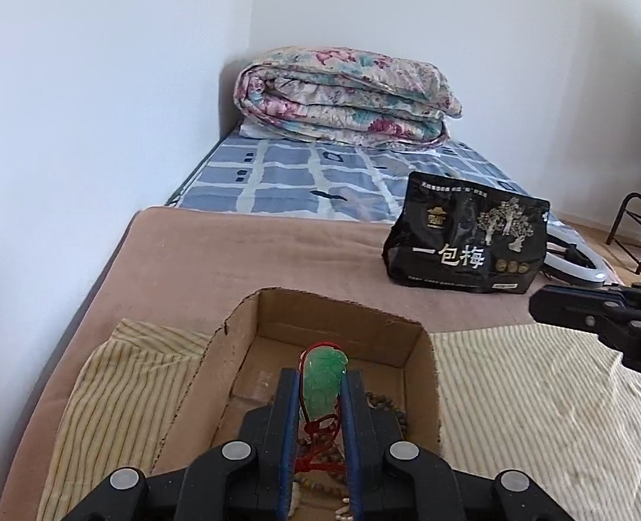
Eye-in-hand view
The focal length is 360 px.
Does the surface at (241, 292) fall at a range of less than 100 centimetres from the camera? Yes or no? Answer: Yes.
Judging from the image, how far is the green jade pendant at (325, 380) from the folded floral quilt at (346, 93), in centimeters? Answer: Around 117.8 centimetres.
So how far away from us is the open cardboard box at (426, 371) in this picture, in centimeters? Answer: Around 30.3 centimetres.
Along the viewing direction, how far away is the green jade pendant at (325, 380), in centimeters? Answer: Around 11.9 centimetres.
